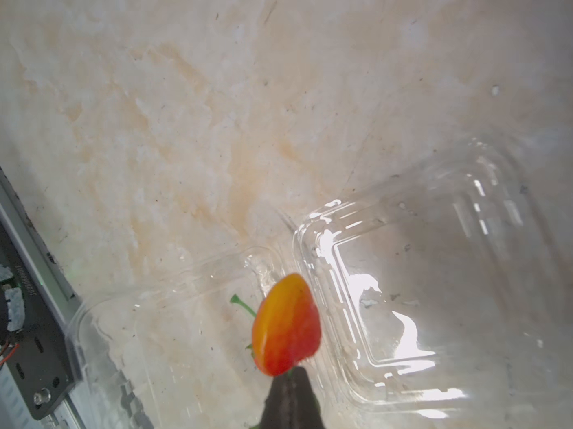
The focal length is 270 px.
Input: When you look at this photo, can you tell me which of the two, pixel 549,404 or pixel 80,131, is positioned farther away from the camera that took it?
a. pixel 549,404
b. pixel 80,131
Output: b. pixel 80,131
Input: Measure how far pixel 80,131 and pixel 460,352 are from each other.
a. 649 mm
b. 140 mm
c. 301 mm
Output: c. 301 mm
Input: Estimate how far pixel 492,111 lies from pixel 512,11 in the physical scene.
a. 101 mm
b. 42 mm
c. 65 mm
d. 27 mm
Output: b. 42 mm
